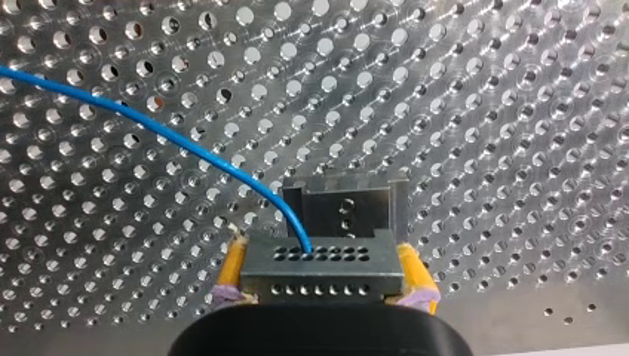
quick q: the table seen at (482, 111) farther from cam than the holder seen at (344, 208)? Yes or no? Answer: yes
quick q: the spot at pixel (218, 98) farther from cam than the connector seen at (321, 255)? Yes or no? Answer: yes
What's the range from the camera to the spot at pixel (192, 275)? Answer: Somewhere near 30.8 cm.
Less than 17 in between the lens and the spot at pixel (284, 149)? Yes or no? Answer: yes
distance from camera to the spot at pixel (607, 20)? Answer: Depth: 23.7 cm.
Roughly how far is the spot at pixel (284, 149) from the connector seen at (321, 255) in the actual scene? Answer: It comes to 14.3 cm.
